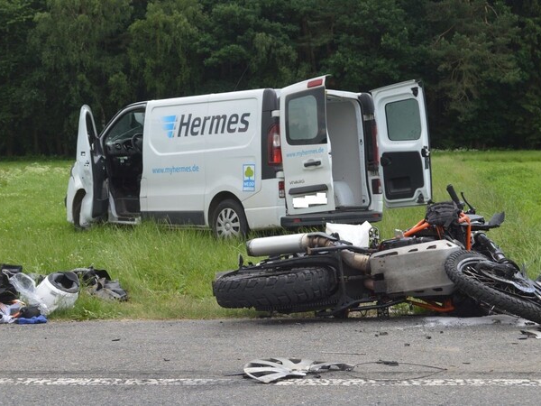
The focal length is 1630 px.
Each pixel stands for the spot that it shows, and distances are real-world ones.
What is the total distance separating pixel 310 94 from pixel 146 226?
4124mm

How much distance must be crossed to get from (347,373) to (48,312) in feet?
18.1

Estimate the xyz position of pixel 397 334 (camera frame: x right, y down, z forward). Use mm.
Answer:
(896, 928, 11551)

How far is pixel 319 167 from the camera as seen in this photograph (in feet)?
68.9

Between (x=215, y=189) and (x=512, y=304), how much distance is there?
12006 mm

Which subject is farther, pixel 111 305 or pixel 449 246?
pixel 111 305

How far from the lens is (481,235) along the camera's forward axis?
13.3m

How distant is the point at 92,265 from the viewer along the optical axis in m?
17.1

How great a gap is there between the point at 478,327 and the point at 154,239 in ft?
31.8

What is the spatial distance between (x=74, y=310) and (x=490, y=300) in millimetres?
4586

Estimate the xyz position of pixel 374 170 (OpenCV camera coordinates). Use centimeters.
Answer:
(150, -47, 2353)

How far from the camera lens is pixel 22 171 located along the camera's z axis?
7792 centimetres

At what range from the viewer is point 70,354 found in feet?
36.3

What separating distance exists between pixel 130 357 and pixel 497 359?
2.47 metres

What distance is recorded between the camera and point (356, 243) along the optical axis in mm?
13833

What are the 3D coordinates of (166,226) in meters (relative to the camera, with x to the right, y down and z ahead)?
(-1.54, 0.34, 24.08)

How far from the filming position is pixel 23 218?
32988 mm

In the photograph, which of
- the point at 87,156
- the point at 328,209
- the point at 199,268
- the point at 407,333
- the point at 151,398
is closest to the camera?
the point at 151,398

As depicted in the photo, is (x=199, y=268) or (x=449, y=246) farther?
(x=199, y=268)

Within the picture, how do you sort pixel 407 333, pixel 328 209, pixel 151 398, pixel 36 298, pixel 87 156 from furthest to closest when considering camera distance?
pixel 87 156, pixel 328 209, pixel 36 298, pixel 407 333, pixel 151 398

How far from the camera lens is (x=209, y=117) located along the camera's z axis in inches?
912

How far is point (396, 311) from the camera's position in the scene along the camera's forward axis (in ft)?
45.2

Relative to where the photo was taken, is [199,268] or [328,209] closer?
[199,268]
